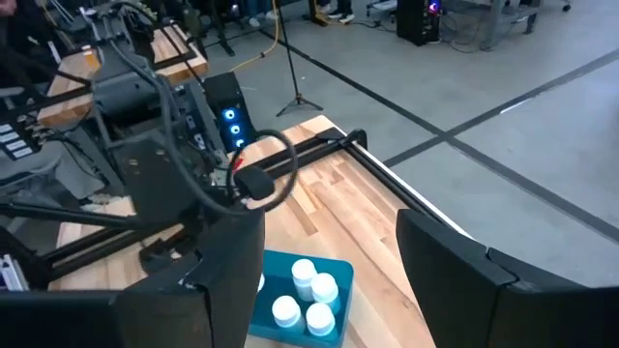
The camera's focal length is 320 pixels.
fingertips to the white bottle cap near (319, 317) under 60 centimetres? (Y/N)

Y

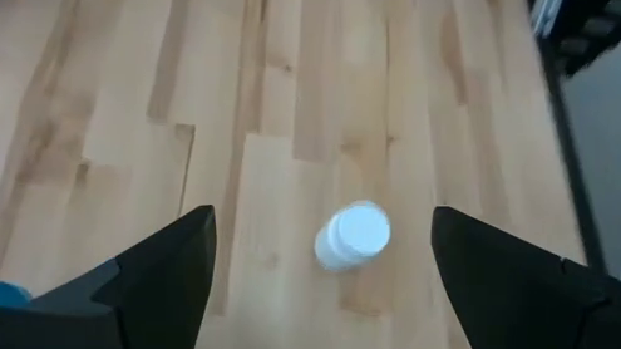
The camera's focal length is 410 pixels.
fingertips to the round white bottle cap under 40 centimetres? (Y/N)

Y

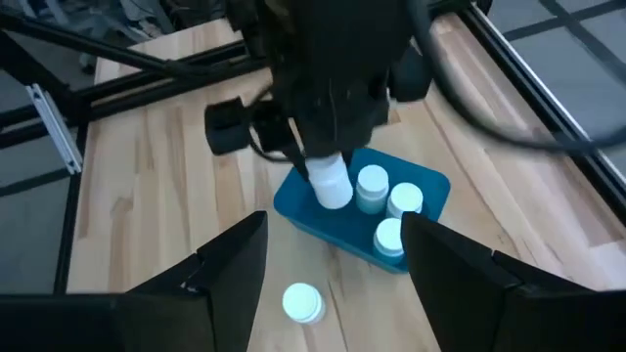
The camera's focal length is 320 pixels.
fingertips to the white bottle cap near (387, 238) under 60 centimetres? (Y/N)

Y

